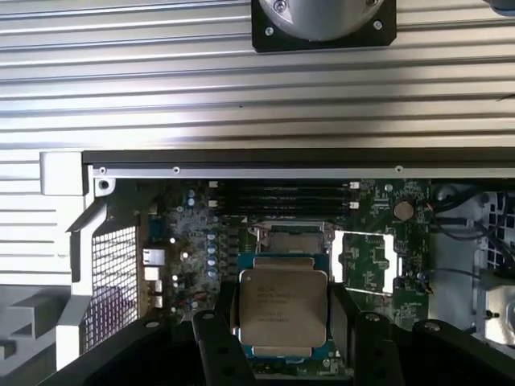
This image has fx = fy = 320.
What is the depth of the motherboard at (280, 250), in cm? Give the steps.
Actual size ~ 30.6 cm
Edges: (142, 247), (428, 254)
Size in pixels = sqrt((428 - 142)**2 + (254 - 247)**2) = 286 px
Depth = focal length * actual size / size in pixels = 320 * 30.6 / 286 = 34.2 cm
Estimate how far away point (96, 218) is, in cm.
22.8
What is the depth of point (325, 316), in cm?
15.4
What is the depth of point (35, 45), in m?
0.393
